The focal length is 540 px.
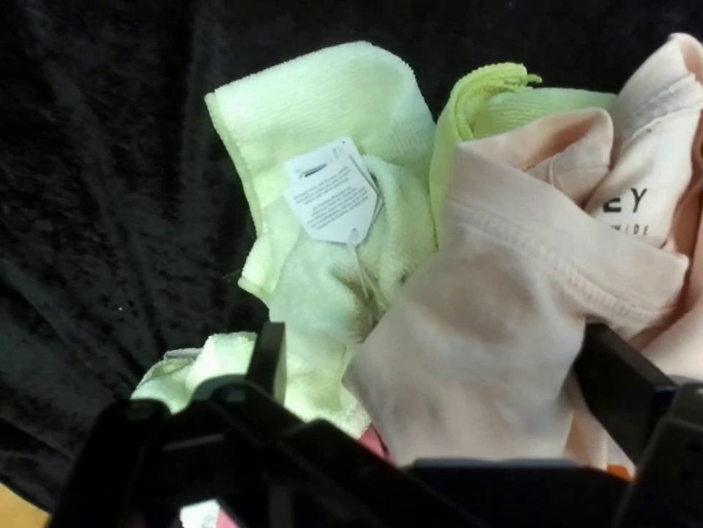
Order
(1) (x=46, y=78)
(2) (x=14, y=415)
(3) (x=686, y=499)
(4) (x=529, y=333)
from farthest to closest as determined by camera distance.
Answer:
(2) (x=14, y=415) → (1) (x=46, y=78) → (4) (x=529, y=333) → (3) (x=686, y=499)

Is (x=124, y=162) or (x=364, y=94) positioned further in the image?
(x=124, y=162)

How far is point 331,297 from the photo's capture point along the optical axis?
234 mm

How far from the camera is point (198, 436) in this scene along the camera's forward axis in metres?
0.11

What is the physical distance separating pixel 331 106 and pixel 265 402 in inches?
6.48

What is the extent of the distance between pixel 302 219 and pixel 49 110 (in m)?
0.14

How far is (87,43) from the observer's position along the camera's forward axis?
0.843 ft

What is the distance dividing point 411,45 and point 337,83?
4.3 centimetres

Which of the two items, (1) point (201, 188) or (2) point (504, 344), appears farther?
(1) point (201, 188)

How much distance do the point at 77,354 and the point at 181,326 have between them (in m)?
0.07

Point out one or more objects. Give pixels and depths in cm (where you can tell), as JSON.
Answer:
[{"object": "white tag", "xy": [335, 192], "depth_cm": 24.0}, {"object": "pink t-shirt", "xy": [374, 441]}]

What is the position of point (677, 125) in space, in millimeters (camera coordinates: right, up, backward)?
(92, 39, -157)

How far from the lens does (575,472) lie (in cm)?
9.5

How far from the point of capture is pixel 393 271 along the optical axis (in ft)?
0.76

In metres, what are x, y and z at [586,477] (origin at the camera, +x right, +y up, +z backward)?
(0.040, -0.037, -0.094)

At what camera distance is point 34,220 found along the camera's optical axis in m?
0.28

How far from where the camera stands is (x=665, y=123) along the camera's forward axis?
157mm

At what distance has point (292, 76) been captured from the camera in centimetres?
24.0
